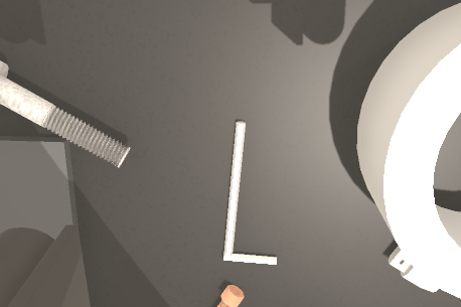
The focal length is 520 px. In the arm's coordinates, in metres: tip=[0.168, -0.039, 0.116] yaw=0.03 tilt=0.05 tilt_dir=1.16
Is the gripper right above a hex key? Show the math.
Hex key: at (234, 204)
Where the gripper would land: (279, 110)
Gap right in the picture ~ -0.019 m
Gap up in the picture ~ -0.041 m
Picture right, in the arm's axes = (cos(yaw), sin(yaw)) = (cos(0.03), sin(0.03)) = (1.000, 0.030)
Picture up, in the arm's axes = (-sin(yaw), cos(yaw)) = (-0.030, 1.000)
Move = gap right * picture right + gap up * picture up = -0.019 * (1.000, 0.030) + (-0.041) * (-0.030, 1.000) = (-0.018, -0.042) m
New position = tip + move = (0.168, -0.039) + (-0.018, -0.042) = (0.150, -0.081) m
Distance to move = sqrt((-0.018)**2 + (-0.042)**2) = 0.046 m
Lined up (within 0.02 m)? 0.046 >= 0.02, so no
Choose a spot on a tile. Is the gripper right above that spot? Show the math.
Tile: at (1, 192)
Where the gripper would land: (279, 110)
Gap right in the picture ~ -0.116 m
Gap up in the picture ~ -0.035 m
Picture right, in the arm's axes = (cos(yaw), sin(yaw)) = (cos(0.03), sin(0.03)) = (1.000, 0.030)
Picture up, in the arm's axes = (-sin(yaw), cos(yaw)) = (-0.030, 1.000)
Move = gap right * picture right + gap up * picture up = -0.116 * (1.000, 0.030) + (-0.035) * (-0.030, 1.000) = (-0.115, -0.038) m
New position = tip + move = (0.168, -0.039) + (-0.115, -0.038) = (0.053, -0.077) m
Distance to move = sqrt((-0.115)**2 + (-0.038)**2) = 0.121 m
Lined up (within 0.02 m)? 0.121 >= 0.02, so no
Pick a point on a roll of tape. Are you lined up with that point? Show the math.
Roll of tape: at (421, 121)
Where the gripper would land: (279, 110)
Gap right in the picture ~ 0.043 m
Gap up in the picture ~ 0.009 m (as if seen from straight overhead; perspective puts the point's pixel below the landing spot)
Picture right, in the arm's axes = (cos(yaw), sin(yaw)) = (cos(0.03), sin(0.03)) = (1.000, 0.030)
Picture up, in the arm's axes = (-sin(yaw), cos(yaw)) = (-0.030, 1.000)
Move = gap right * picture right + gap up * picture up = 0.043 * (1.000, 0.030) + 0.009 * (-0.030, 1.000) = (0.043, 0.010) m
New position = tip + move = (0.168, -0.039) + (0.043, 0.010) = (0.211, -0.029) m
Distance to move = sqrt(0.043**2 + 0.010**2) = 0.044 m
Lined up (within 0.02 m)? 0.044 >= 0.02, so no
